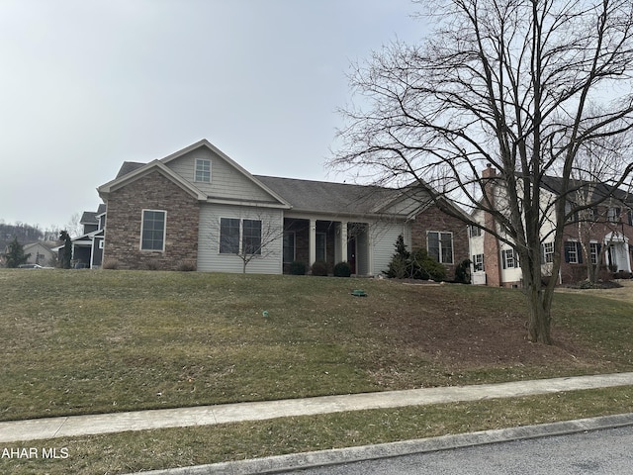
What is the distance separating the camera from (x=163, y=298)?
1373 cm

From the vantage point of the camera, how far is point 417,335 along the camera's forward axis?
1205 cm

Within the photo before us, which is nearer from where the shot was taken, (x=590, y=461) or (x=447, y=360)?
(x=590, y=461)

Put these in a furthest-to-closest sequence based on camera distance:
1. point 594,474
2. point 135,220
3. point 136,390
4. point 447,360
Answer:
1. point 135,220
2. point 447,360
3. point 136,390
4. point 594,474

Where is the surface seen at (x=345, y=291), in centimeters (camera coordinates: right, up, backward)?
(108, -200, -1638)

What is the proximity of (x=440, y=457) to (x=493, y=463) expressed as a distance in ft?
1.81

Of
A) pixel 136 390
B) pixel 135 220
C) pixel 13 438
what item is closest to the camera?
pixel 13 438

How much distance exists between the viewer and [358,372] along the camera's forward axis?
9.20 m

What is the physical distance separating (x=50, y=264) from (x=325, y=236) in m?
32.3

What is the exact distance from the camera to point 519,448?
5.26m

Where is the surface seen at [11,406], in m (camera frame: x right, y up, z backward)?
(-4.71, -2.60, -6.81)

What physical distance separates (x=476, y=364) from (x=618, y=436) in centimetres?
455

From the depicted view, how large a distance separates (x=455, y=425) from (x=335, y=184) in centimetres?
2224

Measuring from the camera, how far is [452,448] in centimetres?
525

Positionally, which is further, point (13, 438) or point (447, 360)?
point (447, 360)

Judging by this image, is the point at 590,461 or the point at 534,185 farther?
the point at 534,185

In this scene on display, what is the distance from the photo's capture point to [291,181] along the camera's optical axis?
26.1 meters

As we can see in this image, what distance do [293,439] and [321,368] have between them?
3894 millimetres

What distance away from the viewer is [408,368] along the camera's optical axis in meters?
9.74

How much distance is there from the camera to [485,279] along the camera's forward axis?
109 ft

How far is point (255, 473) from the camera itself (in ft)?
14.8

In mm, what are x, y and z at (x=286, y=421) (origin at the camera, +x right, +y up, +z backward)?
(-422, -2568, -6176)

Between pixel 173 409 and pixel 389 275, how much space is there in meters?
16.4
